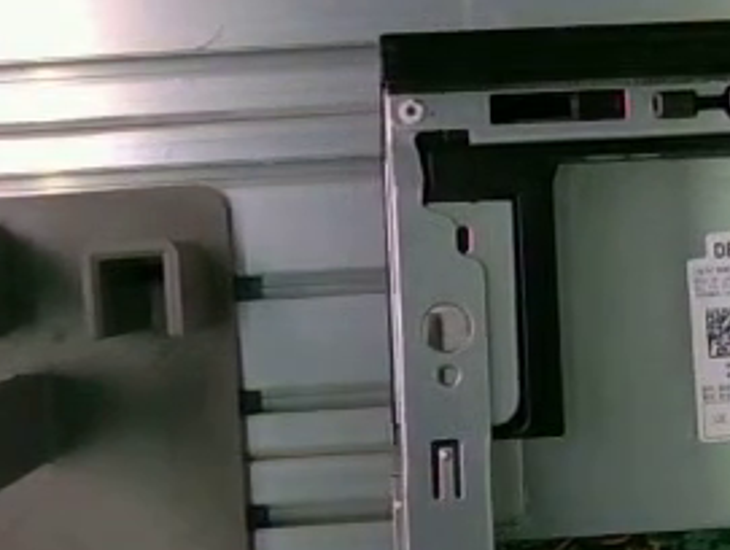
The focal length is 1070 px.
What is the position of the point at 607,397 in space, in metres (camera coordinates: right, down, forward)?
(0.049, 0.025, 0.216)

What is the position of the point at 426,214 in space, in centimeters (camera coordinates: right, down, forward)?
(1.2, -1.2, 20.3)

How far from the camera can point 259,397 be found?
0.38m

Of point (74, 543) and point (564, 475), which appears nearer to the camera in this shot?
point (564, 475)

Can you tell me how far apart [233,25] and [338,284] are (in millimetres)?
99

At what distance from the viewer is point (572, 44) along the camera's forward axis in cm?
20.5

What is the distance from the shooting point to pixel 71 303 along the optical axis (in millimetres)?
373

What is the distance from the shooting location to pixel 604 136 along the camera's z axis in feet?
0.68

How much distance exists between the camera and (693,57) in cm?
20.4

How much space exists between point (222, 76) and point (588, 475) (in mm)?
216

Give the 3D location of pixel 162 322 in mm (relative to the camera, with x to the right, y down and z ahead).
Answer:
(-68, 16, 364)

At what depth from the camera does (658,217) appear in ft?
0.70

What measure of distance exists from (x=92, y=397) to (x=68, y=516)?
0.04 metres

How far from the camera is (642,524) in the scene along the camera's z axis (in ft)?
0.71

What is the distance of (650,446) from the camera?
0.22m

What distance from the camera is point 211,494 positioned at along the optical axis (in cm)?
37.3

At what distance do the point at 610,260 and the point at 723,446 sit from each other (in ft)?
0.15

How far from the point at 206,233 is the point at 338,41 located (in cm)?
8.2

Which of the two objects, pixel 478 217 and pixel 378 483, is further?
pixel 378 483

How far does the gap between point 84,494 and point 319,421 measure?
84 mm
